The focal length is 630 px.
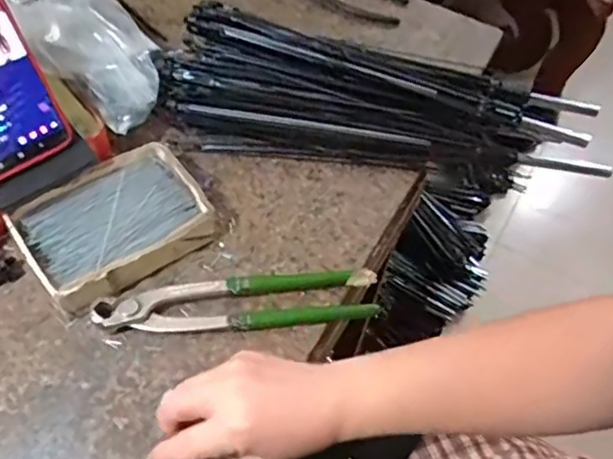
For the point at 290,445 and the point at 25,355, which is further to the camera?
the point at 25,355

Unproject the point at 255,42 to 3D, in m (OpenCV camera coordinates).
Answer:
(-0.045, -0.162, 0.550)

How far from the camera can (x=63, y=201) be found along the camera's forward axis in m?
0.459

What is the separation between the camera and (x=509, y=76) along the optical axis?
1.649m

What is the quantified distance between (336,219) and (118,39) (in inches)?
9.11

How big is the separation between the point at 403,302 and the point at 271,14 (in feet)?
2.295

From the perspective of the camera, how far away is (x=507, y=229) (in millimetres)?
1409

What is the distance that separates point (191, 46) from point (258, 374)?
32.1 centimetres

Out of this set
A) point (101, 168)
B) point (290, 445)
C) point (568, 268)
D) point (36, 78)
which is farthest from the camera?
point (568, 268)

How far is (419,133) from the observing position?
1.752ft

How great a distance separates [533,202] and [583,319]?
1.001 meters

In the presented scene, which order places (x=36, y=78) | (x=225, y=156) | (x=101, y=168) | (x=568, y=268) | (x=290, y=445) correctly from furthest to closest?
(x=568, y=268), (x=225, y=156), (x=101, y=168), (x=36, y=78), (x=290, y=445)

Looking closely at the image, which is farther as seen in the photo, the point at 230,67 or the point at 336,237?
the point at 230,67

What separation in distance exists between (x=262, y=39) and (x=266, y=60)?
0.060ft

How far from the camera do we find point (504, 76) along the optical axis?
166.8cm

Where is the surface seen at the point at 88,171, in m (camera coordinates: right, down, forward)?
(-0.162, -0.043, 0.460)

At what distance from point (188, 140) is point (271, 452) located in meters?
0.284

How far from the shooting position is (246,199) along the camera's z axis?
1.671 ft

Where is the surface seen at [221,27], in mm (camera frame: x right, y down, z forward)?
(-74, -175, 547)

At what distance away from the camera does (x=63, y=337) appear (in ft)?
1.406

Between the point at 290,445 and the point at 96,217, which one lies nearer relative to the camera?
the point at 290,445

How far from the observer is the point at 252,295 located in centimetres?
45.4

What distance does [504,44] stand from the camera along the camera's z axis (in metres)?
1.584
